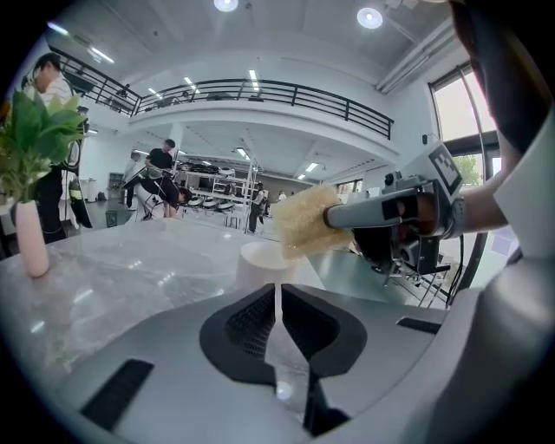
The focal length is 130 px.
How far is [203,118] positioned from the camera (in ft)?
7.292

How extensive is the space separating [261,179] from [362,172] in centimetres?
333.4

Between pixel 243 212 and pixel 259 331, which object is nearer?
pixel 259 331

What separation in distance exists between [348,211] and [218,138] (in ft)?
15.037

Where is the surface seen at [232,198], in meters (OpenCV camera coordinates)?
(-0.996, -0.492, 2.782)

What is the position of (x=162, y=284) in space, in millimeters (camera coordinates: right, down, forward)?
(-196, 109, 167)

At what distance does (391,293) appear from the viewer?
1.346 meters

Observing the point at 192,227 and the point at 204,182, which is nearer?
the point at 192,227

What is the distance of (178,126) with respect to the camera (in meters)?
2.254

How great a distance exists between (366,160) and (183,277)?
434.1 centimetres

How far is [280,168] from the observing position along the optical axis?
13.259 feet

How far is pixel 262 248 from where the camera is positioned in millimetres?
201

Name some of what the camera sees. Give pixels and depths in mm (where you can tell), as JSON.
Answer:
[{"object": "cup", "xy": [257, 266], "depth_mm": 148}, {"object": "sponge", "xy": [302, 220], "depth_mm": 146}, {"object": "thin white handle", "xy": [277, 295]}]

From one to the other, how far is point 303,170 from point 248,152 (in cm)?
190.5

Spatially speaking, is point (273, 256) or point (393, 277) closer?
point (273, 256)

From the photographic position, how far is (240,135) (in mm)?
3202

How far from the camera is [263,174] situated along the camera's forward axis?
421.3cm

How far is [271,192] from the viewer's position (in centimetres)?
432.0
